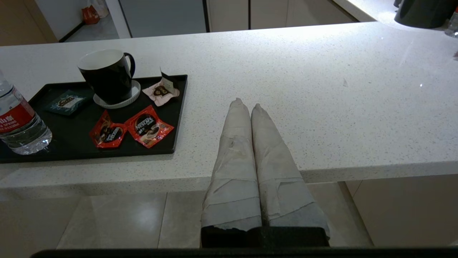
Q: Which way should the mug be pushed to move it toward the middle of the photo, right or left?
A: right
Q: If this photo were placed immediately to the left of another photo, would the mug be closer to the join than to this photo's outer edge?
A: no
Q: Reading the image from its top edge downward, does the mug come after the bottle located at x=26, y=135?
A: no
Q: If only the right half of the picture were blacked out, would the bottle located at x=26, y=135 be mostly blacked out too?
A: no
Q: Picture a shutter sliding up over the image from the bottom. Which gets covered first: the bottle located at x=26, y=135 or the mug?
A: the bottle
